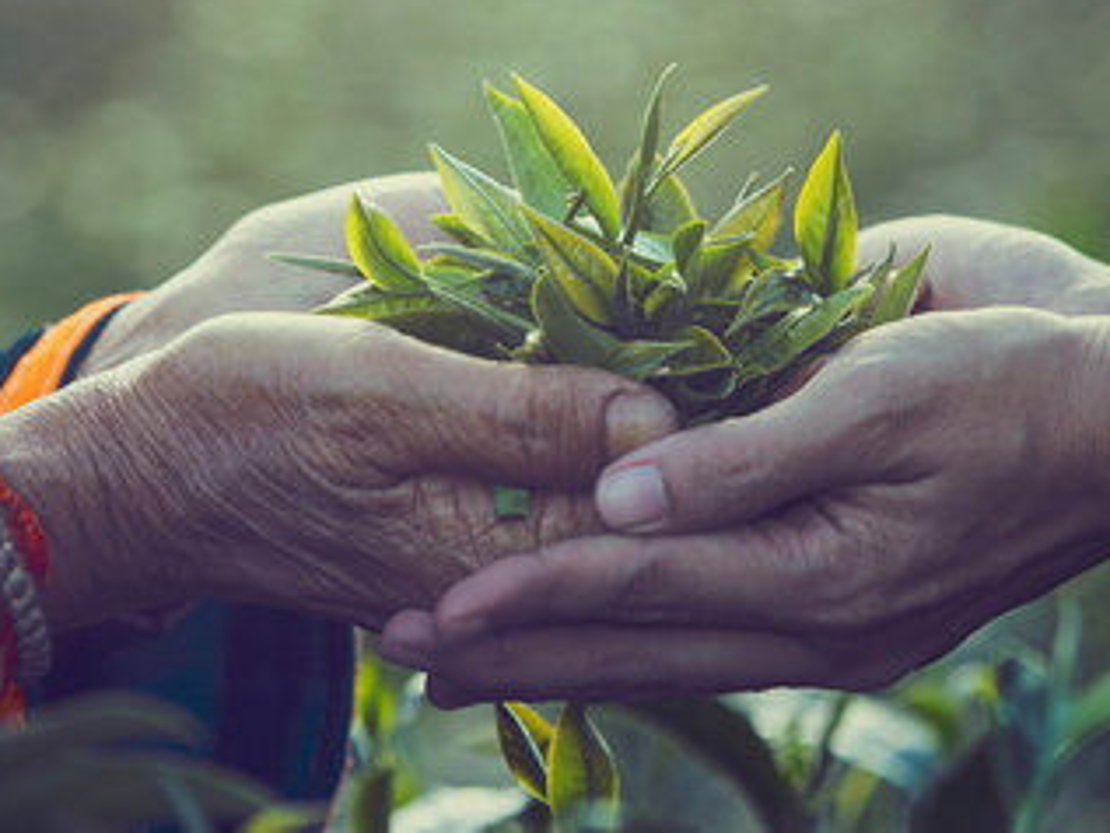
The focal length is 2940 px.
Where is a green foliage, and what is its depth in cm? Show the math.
Position in the image: (625, 264)
Edges: (281, 257), (912, 285)
Size in the image = √((912 − 281)² + (285 − 257)²) = 632 px
Actual size ≈ 16.2 cm
Distance = focal length × actual size ÷ size in the image = 2940 × 16.2 ÷ 632 = 75.4 cm
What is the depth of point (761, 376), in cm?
75.9
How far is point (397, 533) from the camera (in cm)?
76.4
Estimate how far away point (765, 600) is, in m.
0.757
